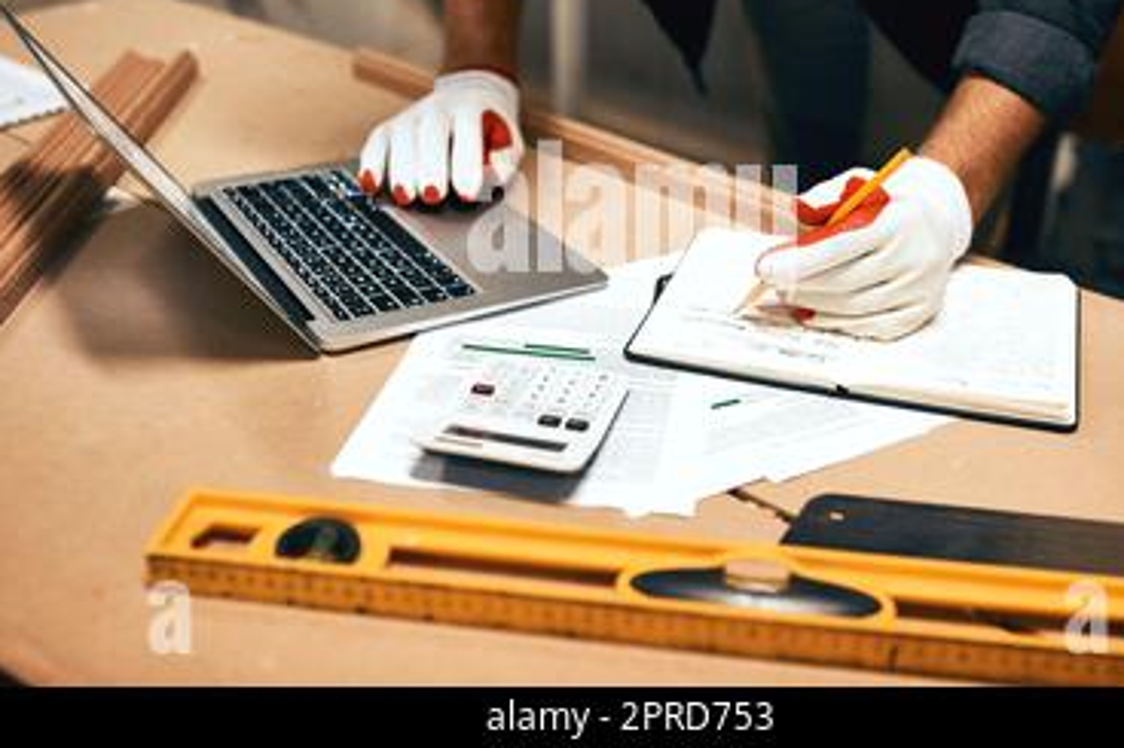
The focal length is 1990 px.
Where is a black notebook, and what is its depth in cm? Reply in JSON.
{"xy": [923, 367], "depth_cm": 130.9}
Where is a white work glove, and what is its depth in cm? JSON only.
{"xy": [875, 251], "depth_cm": 133.2}
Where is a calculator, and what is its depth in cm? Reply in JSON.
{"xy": [529, 416], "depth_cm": 123.7}
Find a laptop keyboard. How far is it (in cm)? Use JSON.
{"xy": [346, 245], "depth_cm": 145.7}
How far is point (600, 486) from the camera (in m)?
1.201
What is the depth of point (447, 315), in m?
1.374
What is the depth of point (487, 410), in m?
1.238
